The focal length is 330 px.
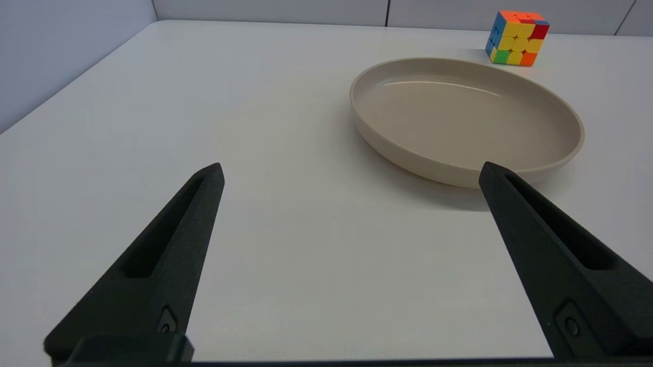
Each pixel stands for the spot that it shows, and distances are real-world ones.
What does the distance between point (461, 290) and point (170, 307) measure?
0.176 m

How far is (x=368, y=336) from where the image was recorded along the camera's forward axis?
178 mm

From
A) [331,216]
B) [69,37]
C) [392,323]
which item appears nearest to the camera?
[392,323]

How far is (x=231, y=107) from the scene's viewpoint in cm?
35.6

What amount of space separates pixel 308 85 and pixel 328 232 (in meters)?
0.230

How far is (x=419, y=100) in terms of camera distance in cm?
36.3

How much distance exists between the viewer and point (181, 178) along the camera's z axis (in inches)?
10.62

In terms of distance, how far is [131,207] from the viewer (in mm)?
244

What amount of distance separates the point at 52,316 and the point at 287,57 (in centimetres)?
39.5

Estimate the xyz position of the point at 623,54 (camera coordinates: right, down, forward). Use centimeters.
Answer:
(45.4, -20.8, 50.9)

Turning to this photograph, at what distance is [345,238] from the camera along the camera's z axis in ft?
0.747

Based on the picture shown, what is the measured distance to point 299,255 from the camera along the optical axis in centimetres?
21.6

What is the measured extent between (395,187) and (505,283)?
0.104m

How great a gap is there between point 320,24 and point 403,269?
0.509 metres

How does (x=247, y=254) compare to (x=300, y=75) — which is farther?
(x=300, y=75)

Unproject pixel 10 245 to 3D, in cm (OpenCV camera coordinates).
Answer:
(-21.1, 3.8, 21.5)

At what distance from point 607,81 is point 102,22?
0.680 meters

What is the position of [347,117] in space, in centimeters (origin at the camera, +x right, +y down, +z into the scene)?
(1.6, -7.4, 34.8)

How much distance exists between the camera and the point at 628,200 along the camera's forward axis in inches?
10.37

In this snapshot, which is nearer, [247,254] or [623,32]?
[247,254]

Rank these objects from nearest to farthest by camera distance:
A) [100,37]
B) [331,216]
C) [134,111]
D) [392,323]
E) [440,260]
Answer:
[392,323], [440,260], [331,216], [134,111], [100,37]

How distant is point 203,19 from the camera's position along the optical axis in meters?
0.580

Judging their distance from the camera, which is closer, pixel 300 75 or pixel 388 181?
pixel 388 181
